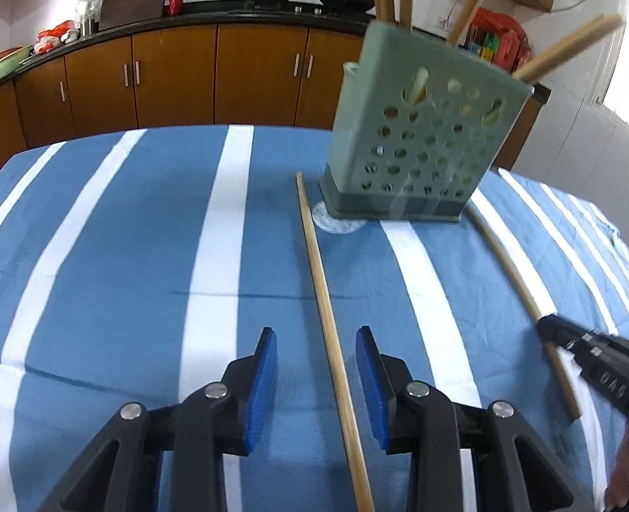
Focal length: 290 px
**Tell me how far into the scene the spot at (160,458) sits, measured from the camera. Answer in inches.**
2.3

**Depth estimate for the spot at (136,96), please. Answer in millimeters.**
964

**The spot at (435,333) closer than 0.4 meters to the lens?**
Yep

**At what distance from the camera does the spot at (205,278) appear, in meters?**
0.158

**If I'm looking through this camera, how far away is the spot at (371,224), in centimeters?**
21.5

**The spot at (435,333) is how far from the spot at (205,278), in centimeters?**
13.9

